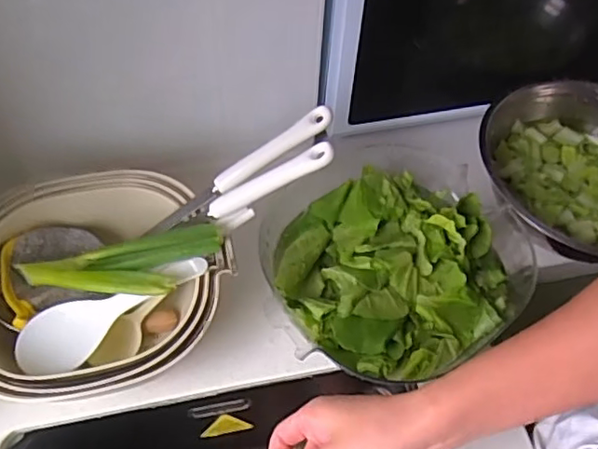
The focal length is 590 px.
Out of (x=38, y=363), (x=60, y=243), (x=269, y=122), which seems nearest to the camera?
(x=38, y=363)

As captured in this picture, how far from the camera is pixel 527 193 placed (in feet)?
2.159

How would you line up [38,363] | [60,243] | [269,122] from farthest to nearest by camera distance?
[269,122] > [60,243] > [38,363]

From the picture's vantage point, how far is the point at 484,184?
0.620 metres

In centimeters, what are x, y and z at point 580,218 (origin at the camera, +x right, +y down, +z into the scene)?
(30.9, -0.7, 64.2)

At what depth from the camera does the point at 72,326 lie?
513mm

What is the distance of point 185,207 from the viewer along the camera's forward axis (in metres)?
0.568

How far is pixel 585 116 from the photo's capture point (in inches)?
28.90

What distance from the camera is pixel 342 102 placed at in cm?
66.6

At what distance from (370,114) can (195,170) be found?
0.215 m

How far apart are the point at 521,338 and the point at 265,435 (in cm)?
38.1

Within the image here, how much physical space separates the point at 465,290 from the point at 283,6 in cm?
32.2

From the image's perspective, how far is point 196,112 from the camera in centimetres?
63.9

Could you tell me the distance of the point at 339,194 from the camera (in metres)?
0.603

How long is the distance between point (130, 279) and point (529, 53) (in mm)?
609

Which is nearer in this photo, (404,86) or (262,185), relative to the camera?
(262,185)

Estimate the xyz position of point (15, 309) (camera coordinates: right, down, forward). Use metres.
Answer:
(-0.257, 0.077, 0.531)

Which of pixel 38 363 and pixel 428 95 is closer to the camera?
pixel 38 363

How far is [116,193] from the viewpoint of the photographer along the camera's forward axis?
0.581m

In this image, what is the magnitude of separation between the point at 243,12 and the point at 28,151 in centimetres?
27.6

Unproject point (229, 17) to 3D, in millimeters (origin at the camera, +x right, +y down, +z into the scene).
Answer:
(-67, -200, 567)

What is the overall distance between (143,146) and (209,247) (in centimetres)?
20.1

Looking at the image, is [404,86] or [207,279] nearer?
[207,279]
